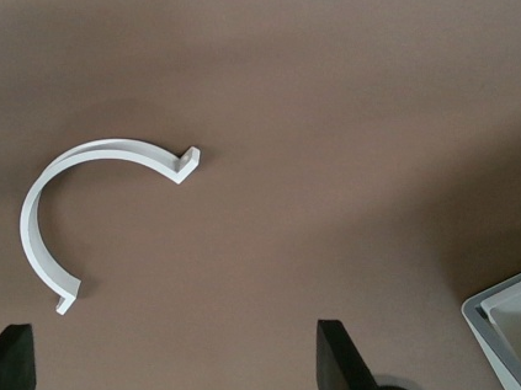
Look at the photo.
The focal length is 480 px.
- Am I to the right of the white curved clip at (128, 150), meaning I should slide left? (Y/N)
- Y.
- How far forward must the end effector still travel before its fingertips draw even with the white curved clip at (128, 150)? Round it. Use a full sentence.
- Along the tool axis, the white curved clip at (128, 150) sits beyond the tool tip by 22 centimeters.
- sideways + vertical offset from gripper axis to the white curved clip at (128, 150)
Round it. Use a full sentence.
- The in-plane displacement from the gripper axis to the white curved clip at (128, 150) amounts to 5 centimeters left and 4 centimeters up.
